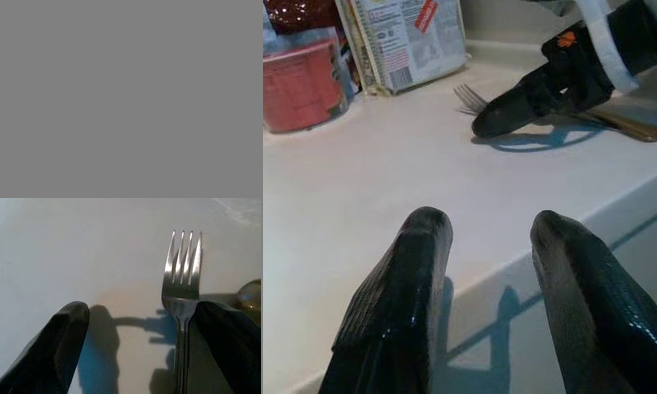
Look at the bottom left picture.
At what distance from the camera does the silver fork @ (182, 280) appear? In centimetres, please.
The silver fork @ (182, 280) sits about 11.7 centimetres away.
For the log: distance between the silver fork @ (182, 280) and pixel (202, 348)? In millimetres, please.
My estimate is 47 millimetres.
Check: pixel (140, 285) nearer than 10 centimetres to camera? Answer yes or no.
No.
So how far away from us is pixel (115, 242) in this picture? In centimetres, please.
Pixel (115, 242) sits about 14.5 centimetres away.
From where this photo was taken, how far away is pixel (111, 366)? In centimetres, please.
9.5 centimetres or so.
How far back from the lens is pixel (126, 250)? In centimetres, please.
Pixel (126, 250) sits about 13.8 centimetres away.
